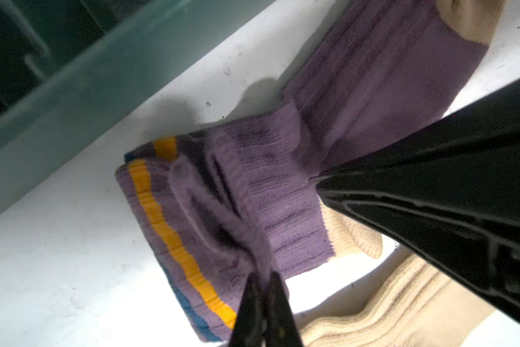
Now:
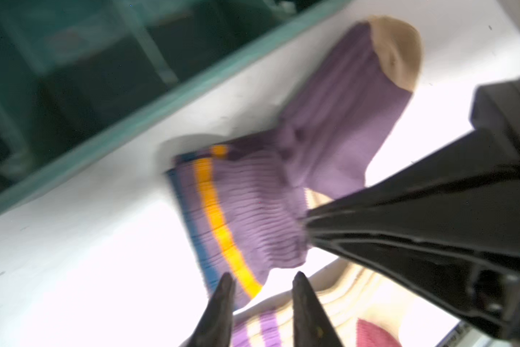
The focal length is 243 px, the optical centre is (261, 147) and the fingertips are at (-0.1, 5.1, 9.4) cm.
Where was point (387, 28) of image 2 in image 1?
out of view
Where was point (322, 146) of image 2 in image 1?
[338, 134]
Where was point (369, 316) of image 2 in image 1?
[411, 345]
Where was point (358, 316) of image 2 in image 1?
[395, 345]
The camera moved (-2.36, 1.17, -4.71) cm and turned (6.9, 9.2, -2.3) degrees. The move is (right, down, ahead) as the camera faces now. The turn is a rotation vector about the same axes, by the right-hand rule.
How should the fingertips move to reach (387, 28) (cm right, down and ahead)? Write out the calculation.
Match in image 1: out of view, so can't triangulate
Estimated depth ≈ 20.8 cm
Right of the camera ≈ 10.8 cm
Down from the camera ≈ -9.5 cm
Offset = (right, down, depth) - fingertips = (10.8, -9.5, 20.8) - (-0.1, 5.1, 9.4) = (10.9, -14.6, 11.4) cm
Would closing now pinch that exact spot? no
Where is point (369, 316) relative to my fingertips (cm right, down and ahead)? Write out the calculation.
Match in image 1: (411, 345)
Lens distortion: small
Corrected for the turn = (411, 345) rotated by (-6.9, -9.2, 2.3) degrees = (366, 385)
Parallax in y = 385 - 316 = 69 px
Pixels from centre = 385 - 147 = 238 px
Depth = (focal length * move down - pixels from centre * move ahead) / parallax = (243 * 1.17 - 238 * (-4.71)) / 69 = (284.31 - (-1120.98)) / 69 = 1405.29 / 69 = 20.4 cm
Right of the camera ≈ 9.1 cm
Down from the camera ≈ 13.3 cm
Offset = (right, down, depth) - fingertips = (9.1, 13.3, 20.4) - (-0.1, 5.1, 9.4) = (9.2, 8.2, 11.0) cm
Would closing now pinch that exact spot? no
